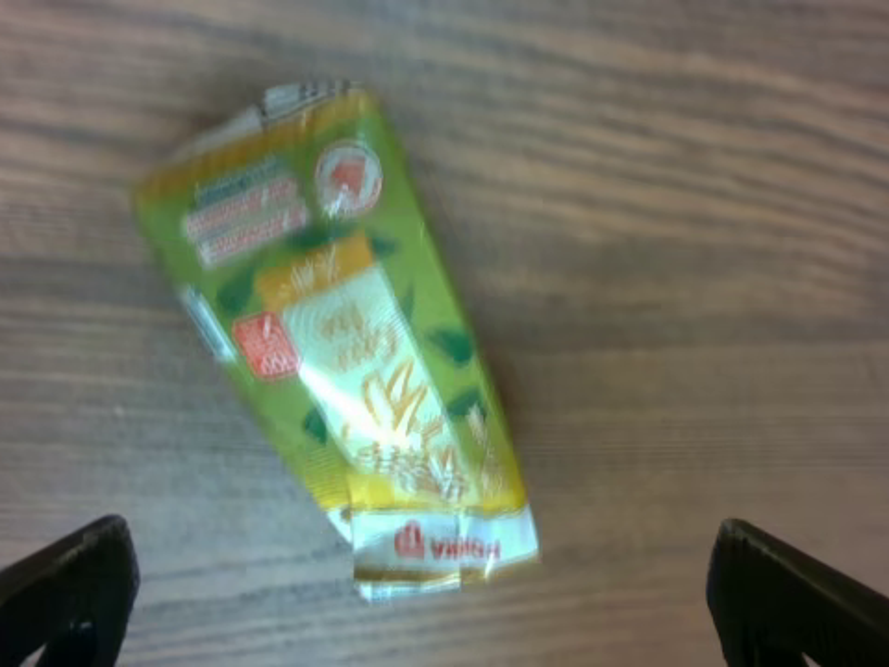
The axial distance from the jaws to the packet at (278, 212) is 5 cm.
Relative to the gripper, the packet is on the left.
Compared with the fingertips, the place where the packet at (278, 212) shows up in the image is higher.
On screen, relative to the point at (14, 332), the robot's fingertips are lower.
